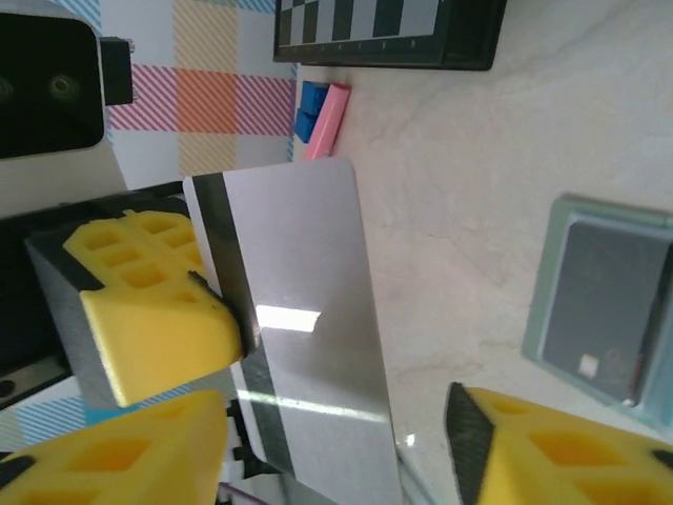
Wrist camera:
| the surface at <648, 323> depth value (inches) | 7.8 |
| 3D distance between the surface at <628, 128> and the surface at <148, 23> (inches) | 22.3 |
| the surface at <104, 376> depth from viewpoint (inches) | 4.3 |
